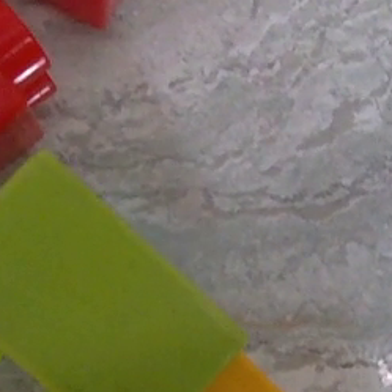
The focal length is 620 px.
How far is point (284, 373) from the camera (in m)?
0.107
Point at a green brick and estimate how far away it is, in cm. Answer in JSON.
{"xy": [76, 301], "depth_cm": 6.6}
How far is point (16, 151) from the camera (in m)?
0.086
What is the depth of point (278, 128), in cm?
10.4
